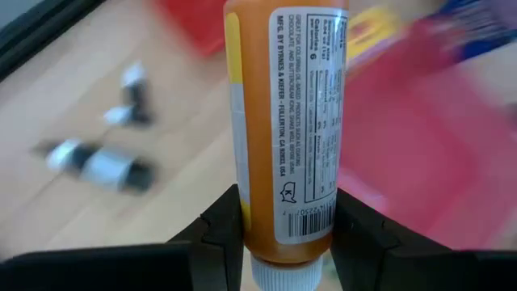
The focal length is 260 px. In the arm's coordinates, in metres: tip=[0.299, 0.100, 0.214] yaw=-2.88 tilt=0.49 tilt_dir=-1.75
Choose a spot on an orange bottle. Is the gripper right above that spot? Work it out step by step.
Orange bottle: pixel (287, 105)
Spot straight below the gripper: (284, 193)
Offset right in the image ~ -0.014 m
Offset up in the image ~ 0.024 m
Image right, in the arm's axes = (cos(yaw), sin(yaw)) = (cos(-2.88), sin(-2.88)) = (-0.966, -0.259)
Image up, in the arm's axes = (-sin(yaw), cos(yaw)) = (0.259, -0.966)
Move = offset right * image right + offset up * image up = -0.014 * (-0.966, -0.259) + 0.024 * (0.259, -0.966) = (0.020, -0.020) m
Target = tip + move = (0.299, 0.100) + (0.020, -0.020) = (0.319, 0.080) m
Distance to move = sqrt(0.020**2 + (-0.020)**2) = 0.028 m
Lined up (within 0.02 m)? 0.028 >= 0.02, so no
